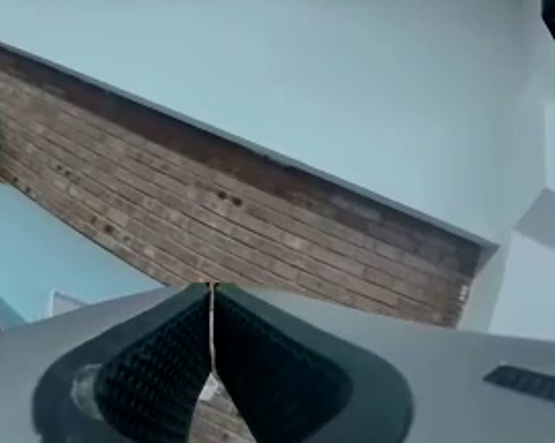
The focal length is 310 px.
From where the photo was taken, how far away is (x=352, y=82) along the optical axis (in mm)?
1289

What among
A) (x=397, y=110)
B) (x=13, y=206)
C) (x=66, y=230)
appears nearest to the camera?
(x=13, y=206)

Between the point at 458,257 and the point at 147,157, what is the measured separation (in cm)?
150.1

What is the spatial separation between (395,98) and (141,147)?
1202mm

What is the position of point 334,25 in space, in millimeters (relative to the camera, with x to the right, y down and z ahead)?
(320, -932, 1320)

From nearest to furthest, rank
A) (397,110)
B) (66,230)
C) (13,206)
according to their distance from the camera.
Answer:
(13,206) < (66,230) < (397,110)

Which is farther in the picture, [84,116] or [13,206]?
[84,116]

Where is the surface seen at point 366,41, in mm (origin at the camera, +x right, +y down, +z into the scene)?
(467, -830, 1319)

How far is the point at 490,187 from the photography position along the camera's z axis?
4.219ft

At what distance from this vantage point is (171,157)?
1344 millimetres

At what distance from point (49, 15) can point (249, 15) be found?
4.063ft

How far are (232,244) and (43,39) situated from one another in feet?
5.127

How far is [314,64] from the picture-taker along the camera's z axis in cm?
128.7

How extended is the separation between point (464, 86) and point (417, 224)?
27.31 inches

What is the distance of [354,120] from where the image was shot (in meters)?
1.271

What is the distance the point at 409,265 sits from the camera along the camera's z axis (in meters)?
1.373

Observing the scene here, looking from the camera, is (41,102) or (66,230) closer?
(66,230)

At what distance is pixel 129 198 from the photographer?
1.306 metres

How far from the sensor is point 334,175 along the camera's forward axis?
4.093ft

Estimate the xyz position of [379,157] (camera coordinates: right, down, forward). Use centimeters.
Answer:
(42.3, -24.9, 126.1)

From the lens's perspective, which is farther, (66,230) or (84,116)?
(84,116)

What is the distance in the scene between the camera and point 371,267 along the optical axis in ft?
4.465

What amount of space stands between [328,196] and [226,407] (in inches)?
38.96
